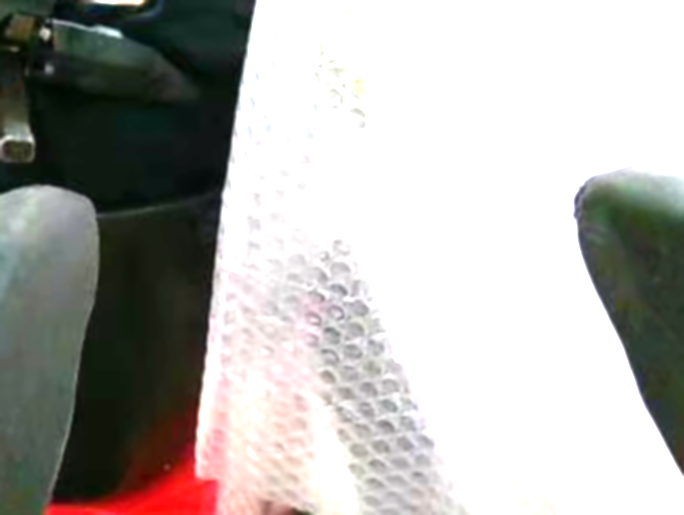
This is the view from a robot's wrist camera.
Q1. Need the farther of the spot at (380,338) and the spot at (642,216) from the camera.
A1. Out of the spot at (380,338) and the spot at (642,216), the one further from the camera is the spot at (380,338).

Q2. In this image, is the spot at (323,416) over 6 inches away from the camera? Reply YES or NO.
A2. YES.

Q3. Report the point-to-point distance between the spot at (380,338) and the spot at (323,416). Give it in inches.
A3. The spot at (380,338) and the spot at (323,416) sit about 2.0 inches from each other.

